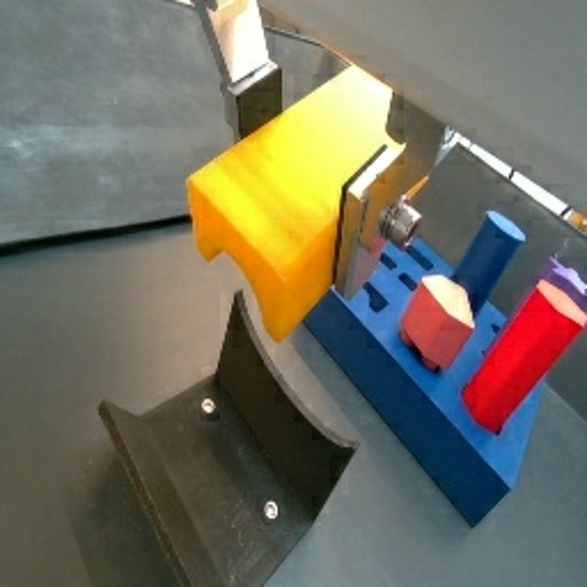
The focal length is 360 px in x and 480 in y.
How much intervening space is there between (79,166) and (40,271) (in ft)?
0.290

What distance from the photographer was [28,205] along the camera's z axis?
1.037ft

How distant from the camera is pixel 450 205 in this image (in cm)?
57.1

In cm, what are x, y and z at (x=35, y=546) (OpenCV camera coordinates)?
(-13.9, 10.6, 19.7)

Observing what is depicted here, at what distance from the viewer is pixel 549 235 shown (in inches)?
19.60

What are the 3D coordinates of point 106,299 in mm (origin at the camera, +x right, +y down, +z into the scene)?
(-162, 4, 320)

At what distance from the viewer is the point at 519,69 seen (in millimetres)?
54

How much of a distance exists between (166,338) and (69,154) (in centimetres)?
16.9

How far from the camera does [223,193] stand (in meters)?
0.116

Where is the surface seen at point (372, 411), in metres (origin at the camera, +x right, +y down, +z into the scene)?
(0.085, 0.088, 0.353)

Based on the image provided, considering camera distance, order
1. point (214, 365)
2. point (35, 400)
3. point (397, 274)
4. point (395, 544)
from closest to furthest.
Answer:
point (35, 400)
point (395, 544)
point (214, 365)
point (397, 274)

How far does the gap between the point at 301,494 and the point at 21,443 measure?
0.610 ft

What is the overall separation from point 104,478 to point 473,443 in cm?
28.3

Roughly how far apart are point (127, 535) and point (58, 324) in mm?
146

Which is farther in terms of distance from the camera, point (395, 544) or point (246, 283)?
point (246, 283)

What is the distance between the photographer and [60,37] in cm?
35.2

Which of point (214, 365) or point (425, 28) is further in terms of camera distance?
point (214, 365)

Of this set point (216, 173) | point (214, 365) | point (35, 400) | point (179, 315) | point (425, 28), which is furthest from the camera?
point (179, 315)

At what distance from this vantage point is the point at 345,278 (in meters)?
0.121

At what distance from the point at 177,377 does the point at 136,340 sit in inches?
1.76

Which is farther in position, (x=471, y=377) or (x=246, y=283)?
(x=246, y=283)

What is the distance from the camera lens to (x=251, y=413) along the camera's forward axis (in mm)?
281

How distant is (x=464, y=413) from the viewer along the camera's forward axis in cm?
31.7
